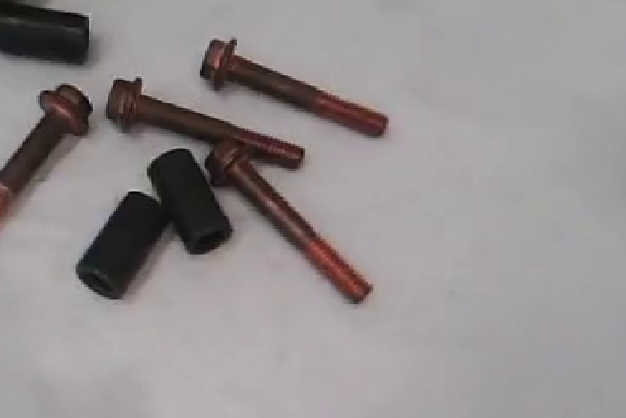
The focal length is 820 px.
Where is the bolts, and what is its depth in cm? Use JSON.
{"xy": [267, 214], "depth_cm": 28.5}
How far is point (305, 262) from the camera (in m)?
0.288
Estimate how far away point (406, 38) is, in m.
0.338
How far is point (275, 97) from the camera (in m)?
0.314
